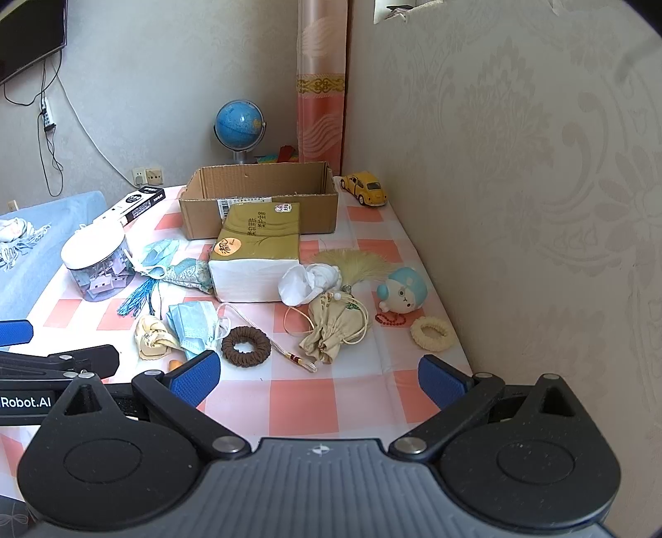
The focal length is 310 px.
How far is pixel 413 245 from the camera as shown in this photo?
44.9 centimetres

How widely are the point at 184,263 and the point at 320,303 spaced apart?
0.188m

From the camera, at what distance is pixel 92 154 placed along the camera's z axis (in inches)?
45.31

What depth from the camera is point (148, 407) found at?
7.0 centimetres

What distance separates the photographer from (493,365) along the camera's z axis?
25.2cm

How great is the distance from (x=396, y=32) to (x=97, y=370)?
620 millimetres

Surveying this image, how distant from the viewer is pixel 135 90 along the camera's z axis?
3.316ft

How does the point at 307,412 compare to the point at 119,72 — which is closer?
the point at 307,412

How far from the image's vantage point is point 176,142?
1230mm

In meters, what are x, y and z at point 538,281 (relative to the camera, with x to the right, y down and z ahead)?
(0.167, -0.002, 0.196)

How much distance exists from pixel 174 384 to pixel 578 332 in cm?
23.0

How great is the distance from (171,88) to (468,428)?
1.518m

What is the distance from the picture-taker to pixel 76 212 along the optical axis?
0.729 m

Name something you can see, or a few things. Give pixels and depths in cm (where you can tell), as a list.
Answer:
- beige drawstring fabric pouch (335, 327): 27.6 cm
- cream ruffled scrunchie (432, 333): 31.1 cm
- dark brown braided hair tie (246, 346)
- open brown corrugated cardboard box (259, 199): 40.3 cm

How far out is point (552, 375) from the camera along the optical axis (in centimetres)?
7.6

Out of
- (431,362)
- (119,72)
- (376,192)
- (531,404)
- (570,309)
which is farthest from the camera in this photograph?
(119,72)

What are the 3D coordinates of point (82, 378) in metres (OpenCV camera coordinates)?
(-0.074, 0.029, 0.070)

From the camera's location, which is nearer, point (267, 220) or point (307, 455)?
point (307, 455)
